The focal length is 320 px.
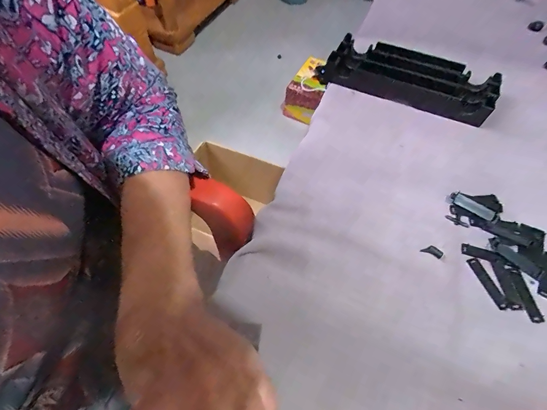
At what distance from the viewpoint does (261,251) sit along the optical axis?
0.28 meters

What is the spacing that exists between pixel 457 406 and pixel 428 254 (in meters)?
0.12

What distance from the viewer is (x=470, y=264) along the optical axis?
0.28 m

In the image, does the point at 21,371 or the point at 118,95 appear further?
the point at 118,95

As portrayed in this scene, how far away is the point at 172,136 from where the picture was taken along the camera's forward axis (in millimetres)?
296

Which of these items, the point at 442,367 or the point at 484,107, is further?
the point at 484,107

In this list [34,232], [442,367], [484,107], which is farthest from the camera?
[484,107]

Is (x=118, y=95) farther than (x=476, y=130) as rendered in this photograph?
No

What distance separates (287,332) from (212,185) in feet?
0.56

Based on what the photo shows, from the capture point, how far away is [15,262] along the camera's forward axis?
0.17 m

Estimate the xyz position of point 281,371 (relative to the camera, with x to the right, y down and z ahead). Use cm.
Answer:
(0.6, 12.9, 24.6)

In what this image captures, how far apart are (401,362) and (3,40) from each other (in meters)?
0.32

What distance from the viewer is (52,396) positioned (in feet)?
0.68

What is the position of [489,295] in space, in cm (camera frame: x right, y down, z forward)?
(18.2, 7.6, 26.8)

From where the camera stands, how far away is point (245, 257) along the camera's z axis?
0.28 meters

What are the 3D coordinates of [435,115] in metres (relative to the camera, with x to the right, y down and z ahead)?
(0.202, -0.112, 0.397)

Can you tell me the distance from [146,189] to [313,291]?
6.31 inches

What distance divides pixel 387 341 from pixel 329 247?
0.08m

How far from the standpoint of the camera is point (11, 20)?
17.3cm

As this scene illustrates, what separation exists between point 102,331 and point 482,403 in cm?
28.1

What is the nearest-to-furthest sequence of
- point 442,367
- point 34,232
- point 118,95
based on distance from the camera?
1. point 34,232
2. point 442,367
3. point 118,95

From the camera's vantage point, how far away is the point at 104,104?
10.37 inches

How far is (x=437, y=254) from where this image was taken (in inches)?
11.12
